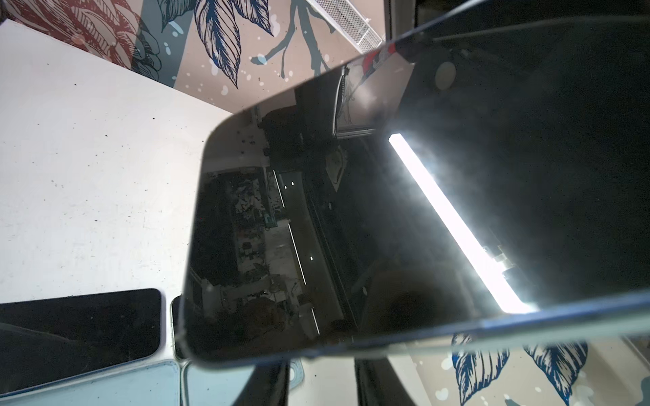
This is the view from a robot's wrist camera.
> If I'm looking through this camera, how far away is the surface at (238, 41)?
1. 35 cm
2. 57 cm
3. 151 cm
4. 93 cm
2
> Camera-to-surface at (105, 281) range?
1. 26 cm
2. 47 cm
1
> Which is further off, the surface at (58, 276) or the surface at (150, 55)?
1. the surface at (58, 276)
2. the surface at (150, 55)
2
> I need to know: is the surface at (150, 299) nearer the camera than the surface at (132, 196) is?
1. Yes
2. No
1
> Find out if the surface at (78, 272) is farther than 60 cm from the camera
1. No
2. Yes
1
